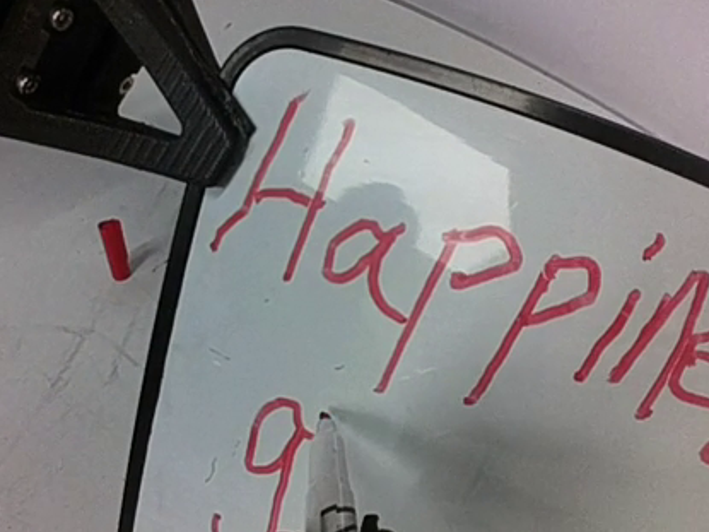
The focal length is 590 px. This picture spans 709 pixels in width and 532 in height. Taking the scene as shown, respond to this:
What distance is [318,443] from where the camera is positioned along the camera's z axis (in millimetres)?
134

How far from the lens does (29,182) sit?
0.375 meters

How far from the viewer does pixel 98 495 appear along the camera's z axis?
23.8cm

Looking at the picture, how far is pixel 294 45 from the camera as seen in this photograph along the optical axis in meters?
0.138

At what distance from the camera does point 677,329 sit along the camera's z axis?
0.119 m

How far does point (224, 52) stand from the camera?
20.59 inches

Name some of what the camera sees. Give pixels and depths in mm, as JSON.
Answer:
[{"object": "white marker", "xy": [335, 491], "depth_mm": 106}, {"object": "cap", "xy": [115, 248], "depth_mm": 309}]

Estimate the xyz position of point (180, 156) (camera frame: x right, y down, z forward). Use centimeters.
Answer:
(-4.4, -2.8, 14.4)

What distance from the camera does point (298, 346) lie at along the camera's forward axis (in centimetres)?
14.9

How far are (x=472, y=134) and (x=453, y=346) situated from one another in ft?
0.161

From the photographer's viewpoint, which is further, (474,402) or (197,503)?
(197,503)

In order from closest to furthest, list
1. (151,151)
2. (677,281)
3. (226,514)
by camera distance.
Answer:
(677,281), (151,151), (226,514)

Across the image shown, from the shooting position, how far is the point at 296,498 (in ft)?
0.513

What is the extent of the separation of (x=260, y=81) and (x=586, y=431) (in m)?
0.117

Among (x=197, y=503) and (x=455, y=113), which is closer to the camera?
(x=455, y=113)

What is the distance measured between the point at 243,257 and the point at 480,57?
0.499 m

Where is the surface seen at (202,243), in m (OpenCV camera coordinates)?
(-0.041, -0.006, 0.154)

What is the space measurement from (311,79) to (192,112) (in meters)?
0.031
